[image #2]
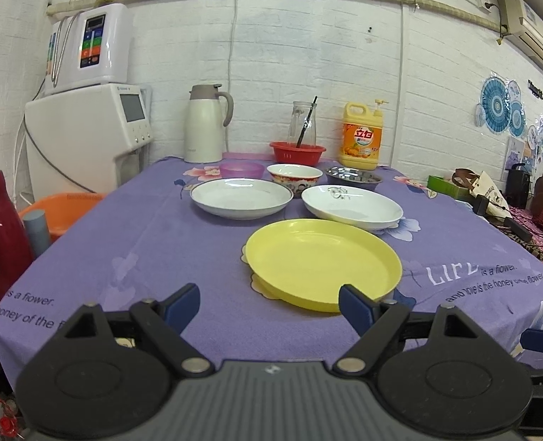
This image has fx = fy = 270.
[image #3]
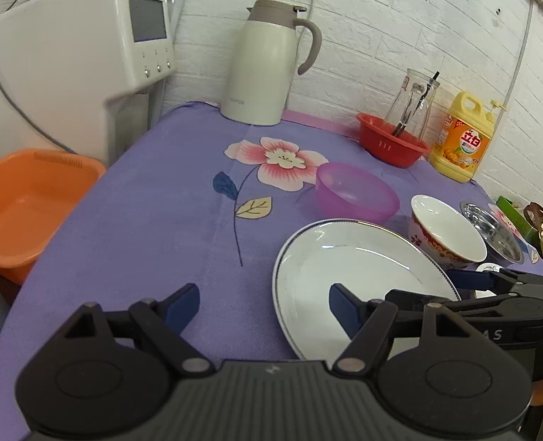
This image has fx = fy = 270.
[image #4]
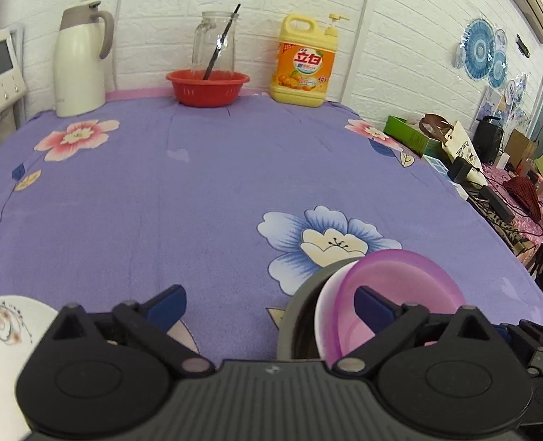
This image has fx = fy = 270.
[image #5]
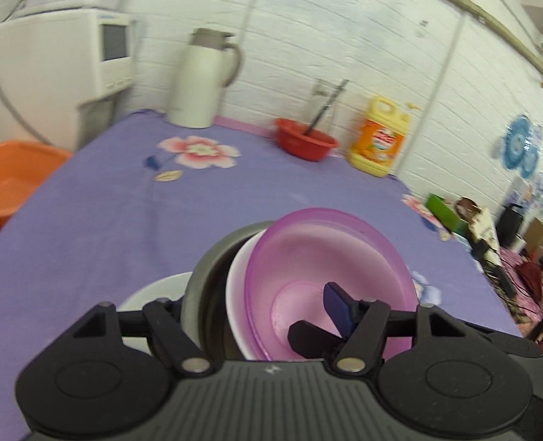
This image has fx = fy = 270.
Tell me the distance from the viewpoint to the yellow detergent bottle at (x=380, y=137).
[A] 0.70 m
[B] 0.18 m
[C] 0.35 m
[A] 0.70 m

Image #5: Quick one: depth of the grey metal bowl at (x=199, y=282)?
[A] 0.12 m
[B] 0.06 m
[A] 0.12 m

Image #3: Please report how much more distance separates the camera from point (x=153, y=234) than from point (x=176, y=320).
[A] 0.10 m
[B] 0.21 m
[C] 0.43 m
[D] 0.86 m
[A] 0.10 m

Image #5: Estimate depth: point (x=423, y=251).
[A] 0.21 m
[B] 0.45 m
[B] 0.45 m

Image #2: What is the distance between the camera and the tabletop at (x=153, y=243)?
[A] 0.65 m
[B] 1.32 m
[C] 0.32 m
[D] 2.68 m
[C] 0.32 m

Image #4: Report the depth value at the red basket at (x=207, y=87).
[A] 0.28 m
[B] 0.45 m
[B] 0.45 m

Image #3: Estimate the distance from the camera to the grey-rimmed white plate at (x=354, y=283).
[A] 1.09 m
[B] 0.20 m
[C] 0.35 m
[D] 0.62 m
[B] 0.20 m

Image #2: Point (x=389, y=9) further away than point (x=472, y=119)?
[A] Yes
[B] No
[B] No

